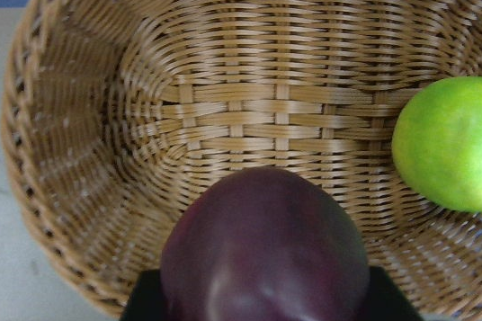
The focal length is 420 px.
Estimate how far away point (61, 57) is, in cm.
22.0
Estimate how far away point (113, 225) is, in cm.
25.6
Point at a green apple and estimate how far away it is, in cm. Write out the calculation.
Pixel: (454, 132)
Opposite edges: (453, 77), (453, 209)
Span in pixels = 209 - 77 = 132 px
Real span ≈ 7.5 cm
Distance = focal length · real span / span in pixels = 420 · 7.5 / 132 = 23.9 cm
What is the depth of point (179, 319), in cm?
12.1
